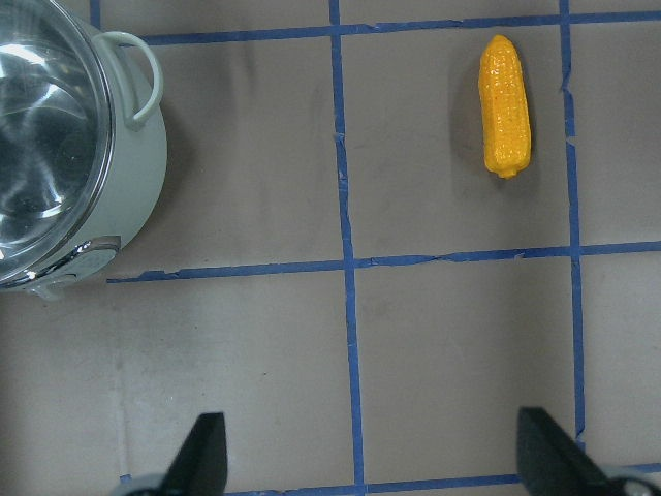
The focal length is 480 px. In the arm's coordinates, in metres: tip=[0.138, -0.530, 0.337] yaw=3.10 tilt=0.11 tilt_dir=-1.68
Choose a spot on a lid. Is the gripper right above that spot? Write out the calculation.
Lid: pixel (54, 90)
Going straight down, the gripper lands at: (343, 311)
Error right in the image ≈ -0.237 m
Error up in the image ≈ 0.195 m
Image right, in the arm's axes = (cos(yaw), sin(yaw)) = (cos(3.10), sin(3.10)) = (-0.999, 0.042)
Image up, in the arm's axes = (-sin(yaw), cos(yaw)) = (-0.042, -0.999)
Move = error right × image right + error up × image up = -0.237 × (-0.999, 0.042) + 0.195 × (-0.042, -0.999) = (0.229, -0.205) m
Goal = tip + move = (0.138, -0.530) + (0.229, -0.205) = (0.367, -0.735) m
Length of the move = √(0.229² + (-0.205)²) = 0.307 m
Lined up (within 0.02 m)? 0.307 ≥ 0.02, so no
